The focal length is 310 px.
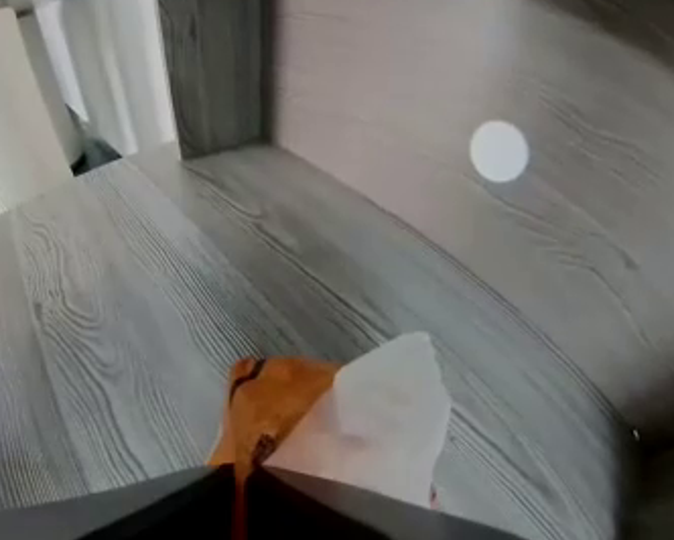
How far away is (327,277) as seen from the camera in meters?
0.267

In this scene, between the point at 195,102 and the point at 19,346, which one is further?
the point at 195,102

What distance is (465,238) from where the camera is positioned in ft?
1.008

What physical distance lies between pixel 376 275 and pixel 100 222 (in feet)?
0.946

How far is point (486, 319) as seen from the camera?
272mm

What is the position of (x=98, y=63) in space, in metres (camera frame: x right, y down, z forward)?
(-0.755, -0.772, 0.776)

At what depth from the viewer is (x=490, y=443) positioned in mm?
194

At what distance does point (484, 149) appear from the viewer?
0.262 metres

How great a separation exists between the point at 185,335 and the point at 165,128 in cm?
67.7

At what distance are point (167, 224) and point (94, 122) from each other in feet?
4.865

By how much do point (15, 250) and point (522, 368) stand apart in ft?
1.670

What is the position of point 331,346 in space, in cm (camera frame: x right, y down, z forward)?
(-0.2, 5.5, 22.0)

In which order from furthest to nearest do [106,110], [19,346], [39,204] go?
[106,110] > [39,204] > [19,346]

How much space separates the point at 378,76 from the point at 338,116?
69 mm

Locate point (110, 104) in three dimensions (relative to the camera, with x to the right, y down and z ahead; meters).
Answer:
(-0.761, -0.645, 0.864)

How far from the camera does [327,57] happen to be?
31.3 centimetres

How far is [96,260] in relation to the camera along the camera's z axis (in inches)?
9.00

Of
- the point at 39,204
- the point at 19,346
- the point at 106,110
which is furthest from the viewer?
the point at 106,110

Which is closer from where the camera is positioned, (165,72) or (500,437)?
(500,437)

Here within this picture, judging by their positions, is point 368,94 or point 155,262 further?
point 368,94

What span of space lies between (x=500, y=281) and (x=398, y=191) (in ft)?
0.440

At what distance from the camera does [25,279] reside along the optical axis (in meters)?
0.196

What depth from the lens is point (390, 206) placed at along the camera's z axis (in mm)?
351
